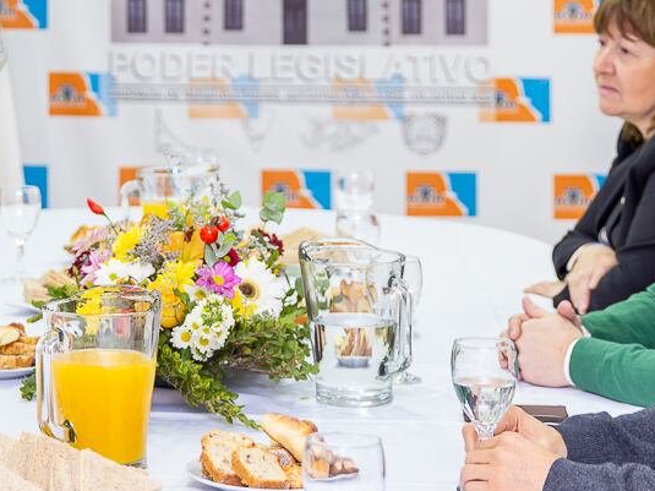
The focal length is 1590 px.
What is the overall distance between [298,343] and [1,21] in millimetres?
3229

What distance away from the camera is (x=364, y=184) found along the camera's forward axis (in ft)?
9.80

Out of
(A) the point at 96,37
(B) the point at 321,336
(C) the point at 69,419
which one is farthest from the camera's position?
(A) the point at 96,37

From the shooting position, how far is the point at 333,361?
6.41 feet

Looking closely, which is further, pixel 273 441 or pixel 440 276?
pixel 440 276

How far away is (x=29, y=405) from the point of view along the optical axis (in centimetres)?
190

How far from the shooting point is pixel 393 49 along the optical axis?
4903 millimetres

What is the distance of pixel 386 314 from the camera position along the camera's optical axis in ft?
6.47

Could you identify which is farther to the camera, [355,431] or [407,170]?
[407,170]

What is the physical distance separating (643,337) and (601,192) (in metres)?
0.61

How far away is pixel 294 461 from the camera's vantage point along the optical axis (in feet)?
5.32

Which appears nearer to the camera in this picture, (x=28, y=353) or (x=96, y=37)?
(x=28, y=353)

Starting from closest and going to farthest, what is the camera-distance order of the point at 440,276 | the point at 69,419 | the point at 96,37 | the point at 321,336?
the point at 69,419, the point at 321,336, the point at 440,276, the point at 96,37

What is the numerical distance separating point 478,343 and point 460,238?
1.65 metres

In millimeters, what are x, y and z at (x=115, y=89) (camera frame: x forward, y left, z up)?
(4933, 665, 487)

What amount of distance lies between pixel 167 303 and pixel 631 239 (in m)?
1.09

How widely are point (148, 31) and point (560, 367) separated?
3035mm

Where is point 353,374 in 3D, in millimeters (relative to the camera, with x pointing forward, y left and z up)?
(1954, -30, -155)

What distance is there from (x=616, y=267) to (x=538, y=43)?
2.35 metres

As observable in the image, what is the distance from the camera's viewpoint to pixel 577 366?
2078 mm

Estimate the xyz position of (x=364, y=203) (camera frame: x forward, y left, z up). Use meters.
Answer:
(2.95, -0.07, 0.08)

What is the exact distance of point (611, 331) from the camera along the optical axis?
2452 mm

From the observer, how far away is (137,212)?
2.55 m
